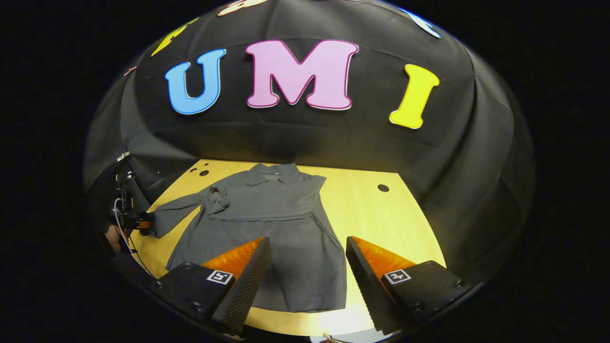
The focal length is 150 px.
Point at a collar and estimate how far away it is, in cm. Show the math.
Position in the image: (289, 173)
Edges: (247, 174), (299, 171)
Size in the image = √((299 - 247)² + (174 - 171)²) = 52 px
Actual size ≈ 23.4 cm
Distance from the camera = focal length × actual size / size in the image = 150 × 23.4 / 52 = 67.5 cm
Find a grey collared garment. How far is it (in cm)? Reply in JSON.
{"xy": [261, 203], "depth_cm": 49.8}
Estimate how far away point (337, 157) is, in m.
0.662
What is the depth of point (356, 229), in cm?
41.9
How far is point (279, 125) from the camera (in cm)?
54.4
